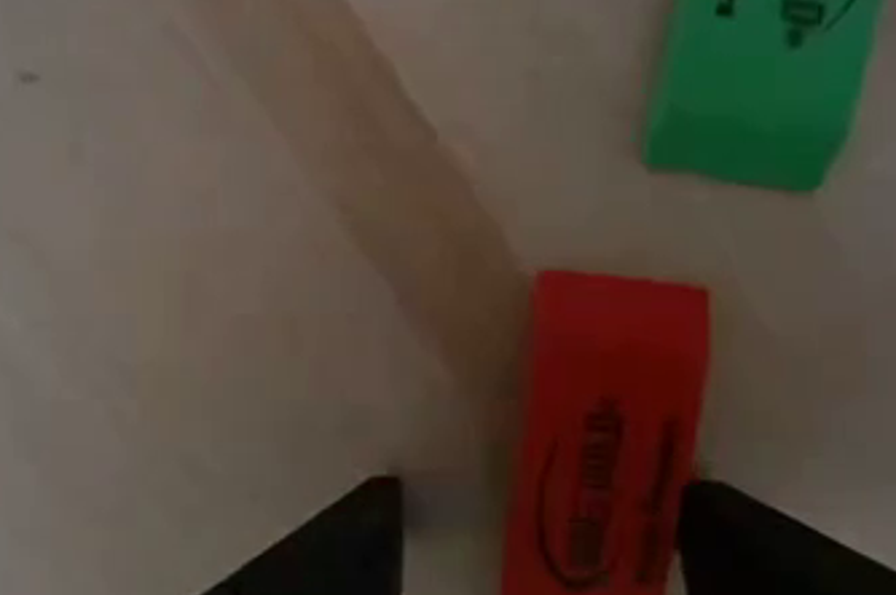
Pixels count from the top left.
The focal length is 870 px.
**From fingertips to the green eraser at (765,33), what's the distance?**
6.1 centimeters

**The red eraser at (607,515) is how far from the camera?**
10.0 centimeters

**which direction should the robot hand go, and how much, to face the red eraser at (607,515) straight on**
0.4 centimeters right, 0.6 centimeters up

